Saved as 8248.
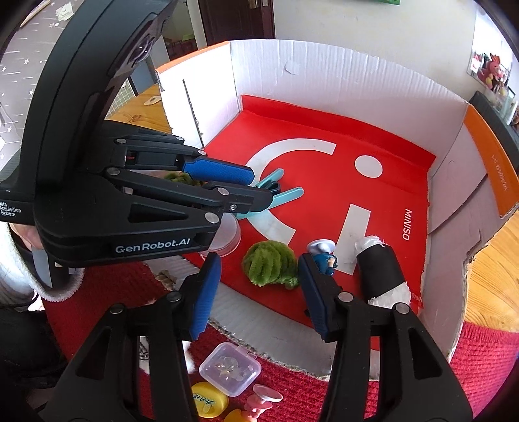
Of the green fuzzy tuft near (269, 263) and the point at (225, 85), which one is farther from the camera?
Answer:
point at (225, 85)
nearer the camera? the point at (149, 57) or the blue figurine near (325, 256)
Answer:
blue figurine near (325, 256)
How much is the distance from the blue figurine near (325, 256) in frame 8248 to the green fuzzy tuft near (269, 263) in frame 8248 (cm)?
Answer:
3.8
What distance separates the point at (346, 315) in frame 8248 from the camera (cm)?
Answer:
6.6
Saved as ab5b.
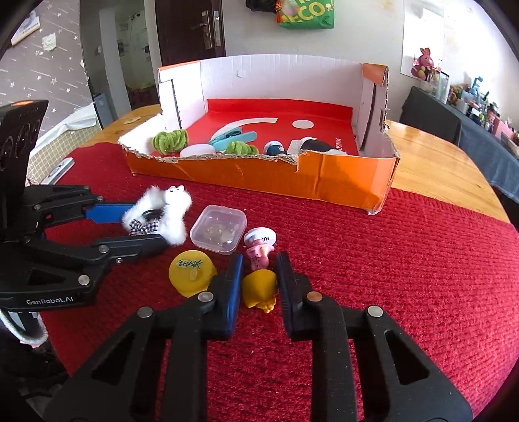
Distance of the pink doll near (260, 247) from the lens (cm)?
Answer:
11.6
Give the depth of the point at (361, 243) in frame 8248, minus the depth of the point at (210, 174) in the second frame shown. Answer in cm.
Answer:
-3.7
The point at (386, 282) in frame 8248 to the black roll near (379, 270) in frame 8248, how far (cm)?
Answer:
1.0
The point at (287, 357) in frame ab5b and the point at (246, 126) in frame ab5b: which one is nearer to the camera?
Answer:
point at (287, 357) in frame ab5b
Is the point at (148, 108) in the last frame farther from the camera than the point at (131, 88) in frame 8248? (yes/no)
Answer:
No
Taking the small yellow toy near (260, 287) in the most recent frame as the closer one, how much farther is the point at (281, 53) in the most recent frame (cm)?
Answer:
92.8
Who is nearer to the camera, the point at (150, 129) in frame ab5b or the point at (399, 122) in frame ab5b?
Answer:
point at (150, 129) in frame ab5b
